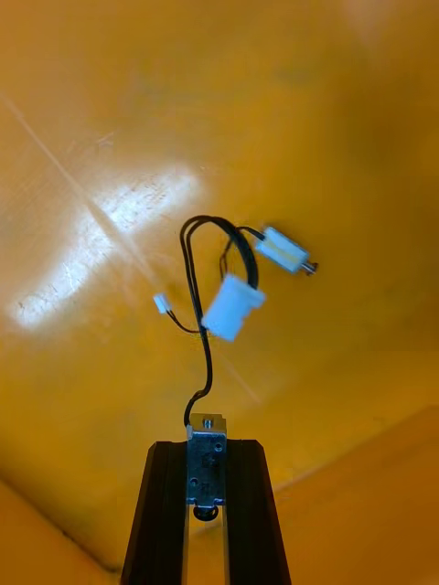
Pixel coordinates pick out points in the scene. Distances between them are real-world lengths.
**How far is pixel 109,207 from pixel 376,26? Use a full sentence.**
The segment joining pixel 109,207 and pixel 376,26 has a length of 0.127 m.

**When you look at this photo, can you tell me which of the two, pixel 337,125 or pixel 386,360, is positioned farther away from the camera that took it? Use a full sentence.**
Of pixel 337,125 and pixel 386,360, the camera is farther from pixel 386,360.

**What's the z-distance of pixel 14,128 from the camera? Tell me briefly.**
Pixel 14,128 is at a depth of 0.149 m.

